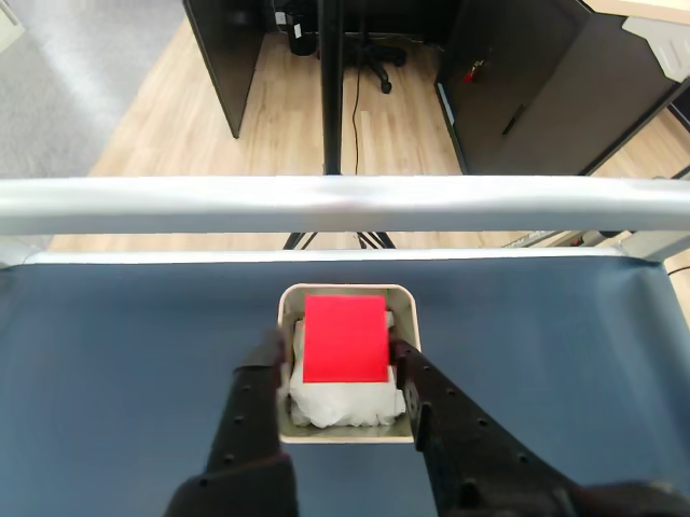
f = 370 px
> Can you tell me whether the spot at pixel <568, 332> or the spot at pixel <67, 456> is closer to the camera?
spot at pixel <67, 456>
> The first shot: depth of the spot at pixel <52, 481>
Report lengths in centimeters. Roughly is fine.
22
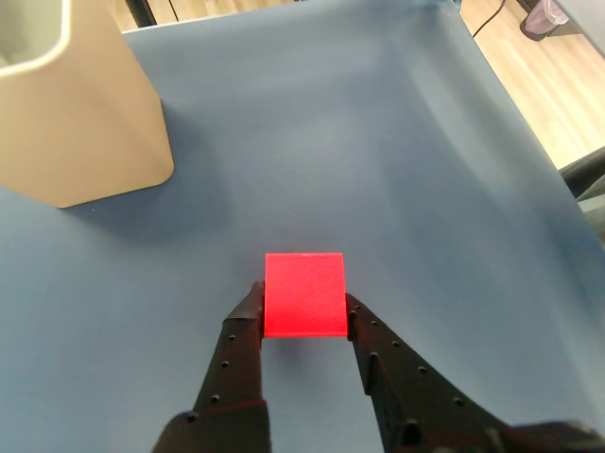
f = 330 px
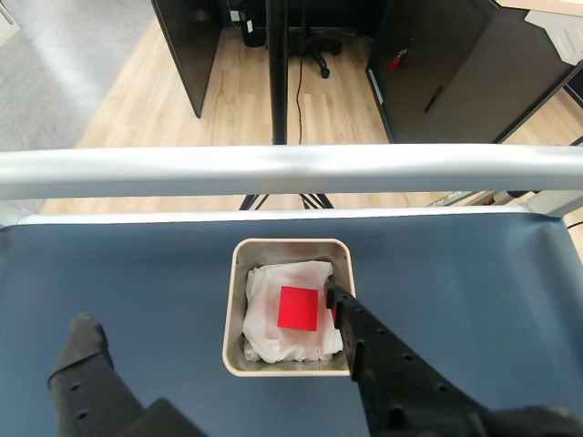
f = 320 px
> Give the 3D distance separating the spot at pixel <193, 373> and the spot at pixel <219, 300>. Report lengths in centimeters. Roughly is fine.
6
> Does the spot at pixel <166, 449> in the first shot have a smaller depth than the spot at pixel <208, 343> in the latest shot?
Yes.
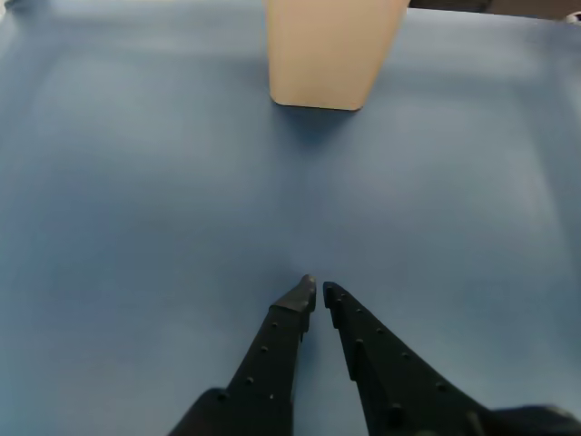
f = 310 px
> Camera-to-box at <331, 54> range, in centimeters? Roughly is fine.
17
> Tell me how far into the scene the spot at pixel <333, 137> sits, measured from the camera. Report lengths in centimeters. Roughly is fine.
20
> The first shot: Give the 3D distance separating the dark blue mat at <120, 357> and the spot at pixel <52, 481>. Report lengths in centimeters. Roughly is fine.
8
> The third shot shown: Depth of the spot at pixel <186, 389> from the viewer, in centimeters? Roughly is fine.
25
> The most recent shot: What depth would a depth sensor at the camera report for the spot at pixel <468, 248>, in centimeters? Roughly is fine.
17
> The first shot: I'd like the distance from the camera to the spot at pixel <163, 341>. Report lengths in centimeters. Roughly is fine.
26
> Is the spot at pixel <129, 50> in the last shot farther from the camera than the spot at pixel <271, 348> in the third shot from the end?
Yes.
